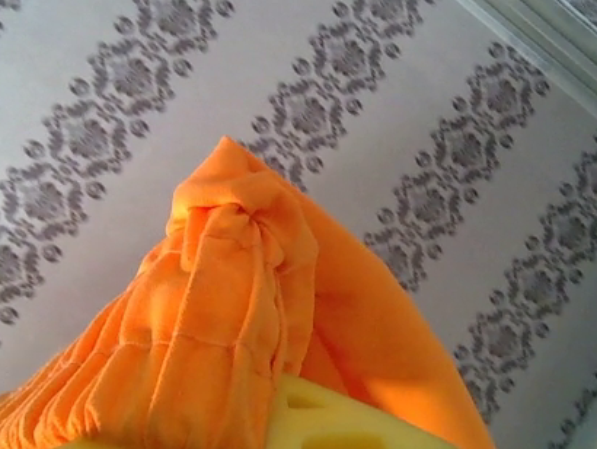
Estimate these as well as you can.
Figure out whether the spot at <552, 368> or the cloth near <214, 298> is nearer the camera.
The cloth near <214, 298>.

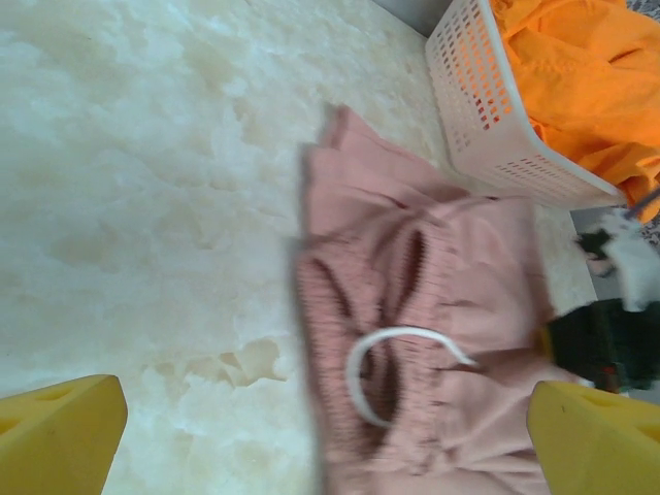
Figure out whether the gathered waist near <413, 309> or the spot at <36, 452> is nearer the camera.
The spot at <36, 452>.

